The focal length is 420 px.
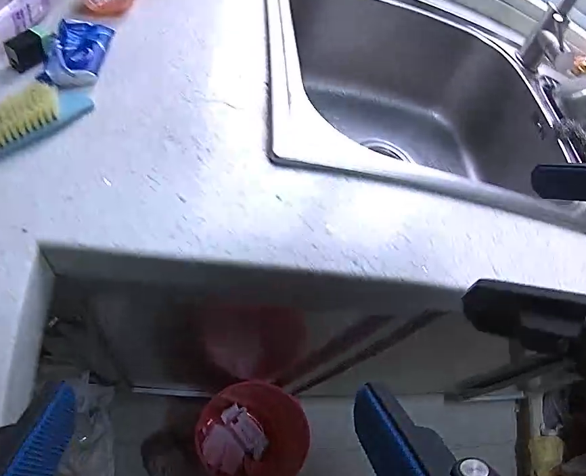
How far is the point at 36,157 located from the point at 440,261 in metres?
0.311

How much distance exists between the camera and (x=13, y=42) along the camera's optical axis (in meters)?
0.271

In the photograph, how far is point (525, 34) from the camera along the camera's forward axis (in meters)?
0.695

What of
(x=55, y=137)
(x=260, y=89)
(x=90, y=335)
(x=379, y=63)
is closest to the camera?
(x=55, y=137)

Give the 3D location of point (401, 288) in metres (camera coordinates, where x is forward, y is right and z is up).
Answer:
(0.292, 0.080, -0.035)

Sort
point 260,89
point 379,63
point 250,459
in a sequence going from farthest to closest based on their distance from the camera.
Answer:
point 250,459 > point 379,63 > point 260,89

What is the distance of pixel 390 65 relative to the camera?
649mm

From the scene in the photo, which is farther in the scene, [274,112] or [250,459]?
[250,459]

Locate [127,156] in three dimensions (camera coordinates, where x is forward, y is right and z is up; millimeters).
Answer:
(275, -116, 60)

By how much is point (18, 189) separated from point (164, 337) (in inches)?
11.70

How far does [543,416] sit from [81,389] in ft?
4.466

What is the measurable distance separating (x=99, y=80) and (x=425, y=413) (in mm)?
1147

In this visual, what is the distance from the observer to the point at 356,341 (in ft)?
1.776

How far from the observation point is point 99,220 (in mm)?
245

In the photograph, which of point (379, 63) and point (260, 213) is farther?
point (379, 63)

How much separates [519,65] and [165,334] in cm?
69.3

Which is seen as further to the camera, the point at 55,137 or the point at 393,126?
the point at 393,126

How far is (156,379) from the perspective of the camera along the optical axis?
2.556 feet

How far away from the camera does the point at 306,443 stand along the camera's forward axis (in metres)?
0.737

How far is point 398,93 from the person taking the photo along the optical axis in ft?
2.287

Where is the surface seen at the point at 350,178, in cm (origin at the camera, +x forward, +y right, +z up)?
(31.8, 4.6, 4.7)

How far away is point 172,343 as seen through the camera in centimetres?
51.3

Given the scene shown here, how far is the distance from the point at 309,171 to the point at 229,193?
0.067 metres
